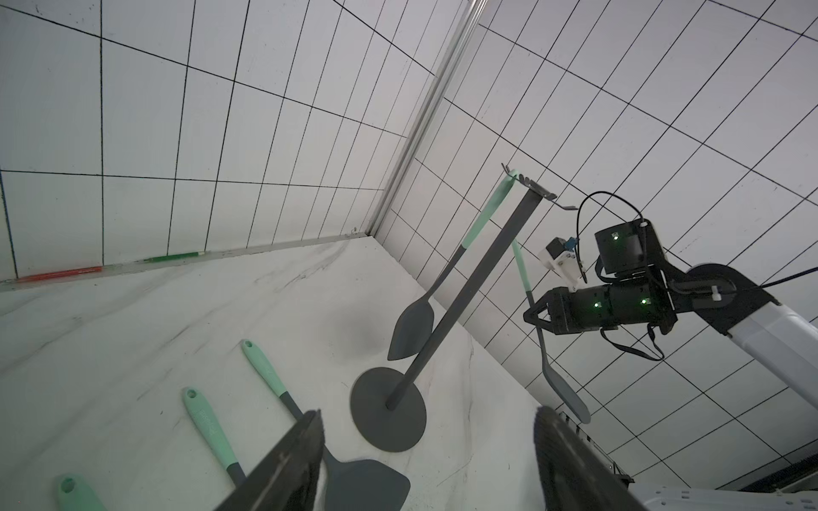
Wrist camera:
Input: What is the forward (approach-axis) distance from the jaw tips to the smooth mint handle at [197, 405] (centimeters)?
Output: 17.5 cm more.
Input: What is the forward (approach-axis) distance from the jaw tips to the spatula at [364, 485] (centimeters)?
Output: 14.7 cm more.
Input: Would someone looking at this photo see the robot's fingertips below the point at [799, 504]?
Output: No.
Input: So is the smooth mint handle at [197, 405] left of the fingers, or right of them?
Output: That's left.
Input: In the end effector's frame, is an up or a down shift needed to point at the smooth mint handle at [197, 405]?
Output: In the gripper frame, pointing straight at the smooth mint handle at [197, 405] requires the gripper to move down.
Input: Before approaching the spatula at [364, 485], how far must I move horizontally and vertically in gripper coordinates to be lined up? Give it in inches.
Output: To line the gripper up with the spatula at [364, 485] in its own frame, it should move 3.0 in to the left and 13.2 in down.
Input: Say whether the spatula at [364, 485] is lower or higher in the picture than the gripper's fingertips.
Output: In the picture, the spatula at [364, 485] appears lower than the gripper's fingertips.
